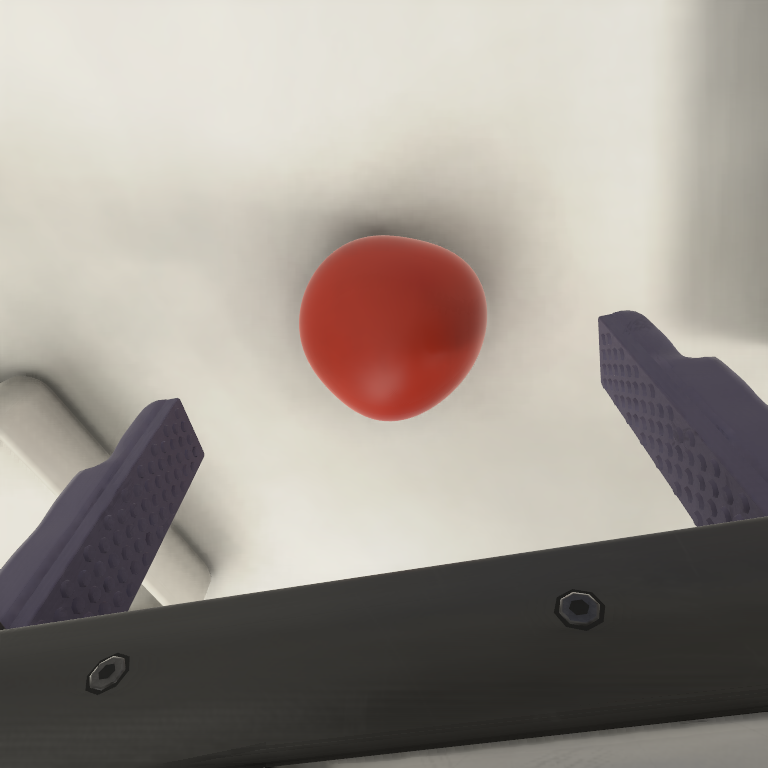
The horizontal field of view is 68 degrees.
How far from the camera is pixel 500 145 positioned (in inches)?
7.26

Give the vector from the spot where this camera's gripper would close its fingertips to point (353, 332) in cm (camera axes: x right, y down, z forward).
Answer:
(-1.0, -1.6, 0.9)

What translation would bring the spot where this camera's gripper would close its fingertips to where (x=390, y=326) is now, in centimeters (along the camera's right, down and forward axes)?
(0.1, -1.7, 0.4)

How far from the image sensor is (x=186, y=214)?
0.645 ft

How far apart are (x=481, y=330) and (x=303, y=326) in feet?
0.180

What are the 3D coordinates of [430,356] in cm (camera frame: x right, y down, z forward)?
(1.3, -0.8, 15.8)

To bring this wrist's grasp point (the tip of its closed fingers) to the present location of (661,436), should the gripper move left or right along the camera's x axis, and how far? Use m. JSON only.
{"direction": "right", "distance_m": 0.054}

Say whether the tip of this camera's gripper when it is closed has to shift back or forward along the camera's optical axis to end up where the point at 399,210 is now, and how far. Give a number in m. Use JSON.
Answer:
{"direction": "forward", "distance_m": 0.042}

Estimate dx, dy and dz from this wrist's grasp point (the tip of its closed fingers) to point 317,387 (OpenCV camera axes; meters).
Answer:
(-0.028, 0.000, 0.076)

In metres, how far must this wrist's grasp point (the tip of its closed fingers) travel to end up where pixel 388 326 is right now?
0.018

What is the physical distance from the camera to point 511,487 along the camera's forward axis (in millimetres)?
251

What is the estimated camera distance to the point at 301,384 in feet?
0.748

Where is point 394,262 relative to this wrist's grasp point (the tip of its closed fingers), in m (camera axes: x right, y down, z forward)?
(0.002, -0.036, 0.009)

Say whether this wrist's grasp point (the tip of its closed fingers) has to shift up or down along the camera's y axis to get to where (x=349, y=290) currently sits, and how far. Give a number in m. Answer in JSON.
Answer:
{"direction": "up", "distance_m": 0.028}

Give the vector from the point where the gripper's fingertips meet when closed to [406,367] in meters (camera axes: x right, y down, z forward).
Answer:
(0.005, -0.006, 0.006)

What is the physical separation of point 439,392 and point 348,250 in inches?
2.00

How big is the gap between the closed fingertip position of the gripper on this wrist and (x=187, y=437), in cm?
5.6

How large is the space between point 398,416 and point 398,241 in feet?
0.172

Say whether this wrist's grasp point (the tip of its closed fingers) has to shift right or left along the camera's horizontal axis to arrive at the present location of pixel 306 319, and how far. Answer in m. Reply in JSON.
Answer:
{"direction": "left", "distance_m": 0.025}

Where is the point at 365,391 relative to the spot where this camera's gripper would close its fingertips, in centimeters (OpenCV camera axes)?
(-0.6, 0.1, 1.4)
